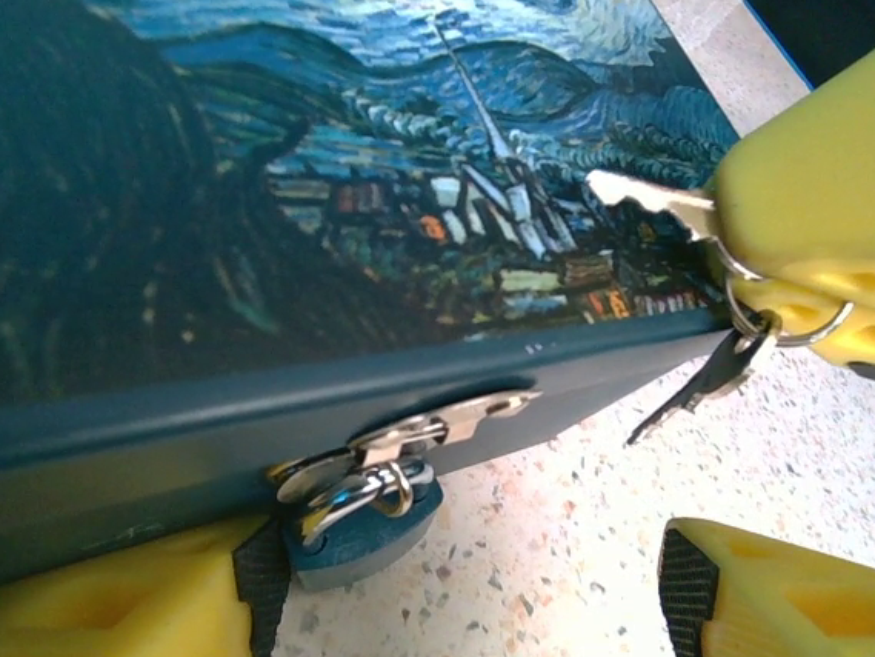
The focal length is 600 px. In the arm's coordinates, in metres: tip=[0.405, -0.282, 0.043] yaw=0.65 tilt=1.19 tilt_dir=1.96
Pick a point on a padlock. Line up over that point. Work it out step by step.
Padlock: at (351, 526)
Going straight down, the gripper lands at: (384, 587)
Offset right in the image ≈ -0.018 m
Offset up in the image ≈ 0.001 m
Image right, in the arm's axes = (cos(yaw), sin(yaw)) = (cos(0.65), sin(0.65)) = (0.796, 0.605)
Image up, in the arm's axes = (-sin(yaw), cos(yaw)) = (-0.605, 0.796)
Move = offset right × image right + offset up × image up = -0.018 × (0.796, 0.605) + 0.001 × (-0.605, 0.796) = (-0.015, -0.010) m
Goal = tip + move = (0.405, -0.282) + (-0.015, -0.010) = (0.390, -0.292) m
Length of the move = √((-0.015)² + (-0.010)²) = 0.018 m
Lined up already (within 0.02 m)? 0.018 < 0.02, so yes
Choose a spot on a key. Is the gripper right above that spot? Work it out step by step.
Key: at (643, 196)
Going straight down, the gripper lands at: (384, 587)
Offset right in the image ≈ -0.007 m (measured parallel to the ground, though from here the point appears right of the landing spot)
Offset up in the image ≈ 0.028 m
Image right, in the arm's axes = (cos(yaw), sin(yaw)) = (cos(0.65), sin(0.65)) = (0.796, 0.605)
Image up, in the arm's axes = (-sin(yaw), cos(yaw)) = (-0.605, 0.796)
Move = offset right × image right + offset up × image up = -0.007 × (0.796, 0.605) + 0.028 × (-0.605, 0.796) = (-0.023, 0.018) m
Goal = tip + move = (0.405, -0.282) + (-0.023, 0.018) = (0.382, -0.264) m
Length of the move = √((-0.023)² + 0.018²) = 0.029 m
Lined up (within 0.02 m)? 0.029 ≥ 0.02, so no
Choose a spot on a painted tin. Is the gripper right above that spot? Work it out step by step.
Painted tin: at (277, 191)
Going straight down, the gripper lands at: (384, 587)
Offset right in the image ≈ -0.046 m
Offset up in the image ≈ 0.017 m
Image right, in the arm's axes = (cos(yaw), sin(yaw)) = (cos(0.65), sin(0.65)) = (0.796, 0.605)
Image up, in the arm's axes = (-sin(yaw), cos(yaw)) = (-0.605, 0.796)
Move = offset right × image right + offset up × image up = -0.046 × (0.796, 0.605) + 0.017 × (-0.605, 0.796) = (-0.047, -0.014) m
Goal = tip + move = (0.405, -0.282) + (-0.047, -0.014) = (0.358, -0.296) m
Length of the move = √((-0.047)² + (-0.014)²) = 0.049 m
Lined up (within 0.02 m)? 0.049 ≥ 0.02, so no
